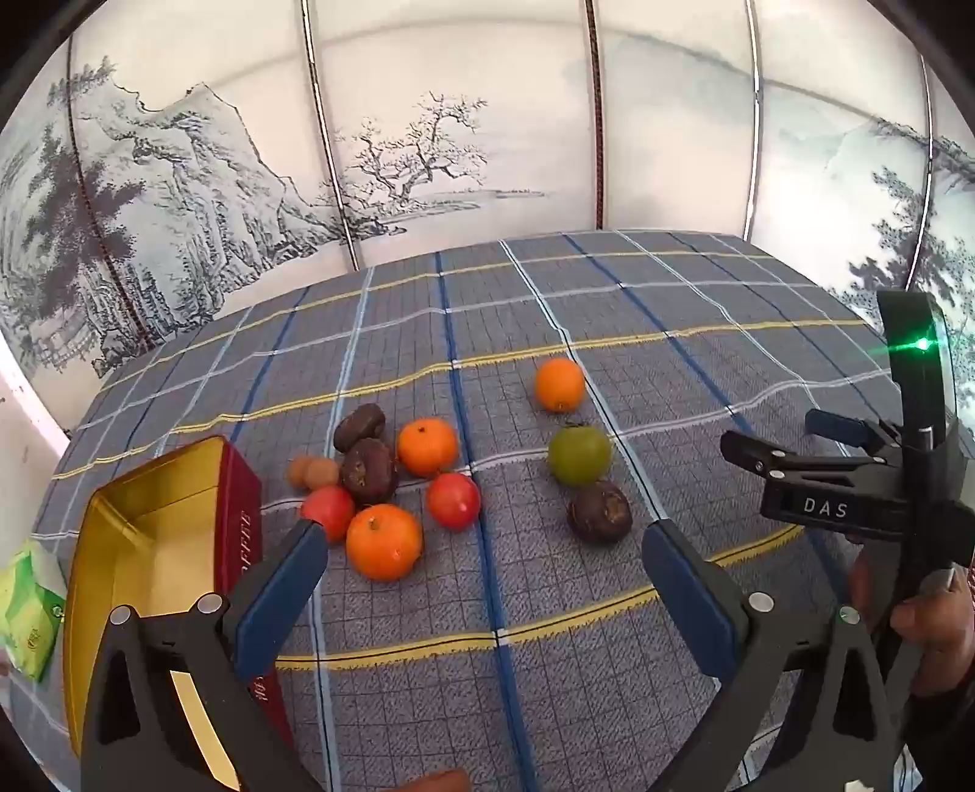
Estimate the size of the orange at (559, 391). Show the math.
True size ≈ 3.9 cm
Edge pixels: (559, 357), (559, 412)
Size in pixels = 412 - 357 = 55 px
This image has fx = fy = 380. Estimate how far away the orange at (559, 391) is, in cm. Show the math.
Depth = focal length · true size / size in pixels = 380 · 3.9 / 55 = 26.9 cm
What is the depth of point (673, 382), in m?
0.281
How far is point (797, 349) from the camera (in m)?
0.301
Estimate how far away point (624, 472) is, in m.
0.225
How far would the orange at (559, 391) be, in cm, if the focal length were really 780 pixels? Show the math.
Depth = focal length · true size / size in pixels = 780 · 3.9 / 55 = 55.3 cm
